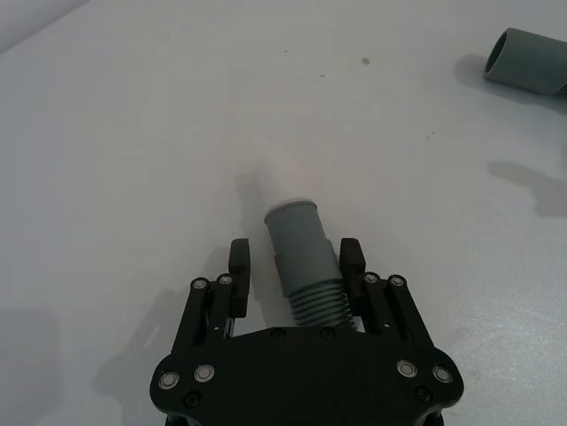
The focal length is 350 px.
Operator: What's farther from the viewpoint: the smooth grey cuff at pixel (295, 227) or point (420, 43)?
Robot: Point (420, 43) is the more distant one.
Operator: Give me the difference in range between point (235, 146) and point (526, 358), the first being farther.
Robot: Point (235, 146) sits 0.039 m further back.
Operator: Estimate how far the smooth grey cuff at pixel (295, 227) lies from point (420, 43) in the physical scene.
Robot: Just about 0.154 m.
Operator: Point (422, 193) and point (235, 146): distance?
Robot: It's about 0.099 m.
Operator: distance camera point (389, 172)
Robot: It's 0.176 m away.
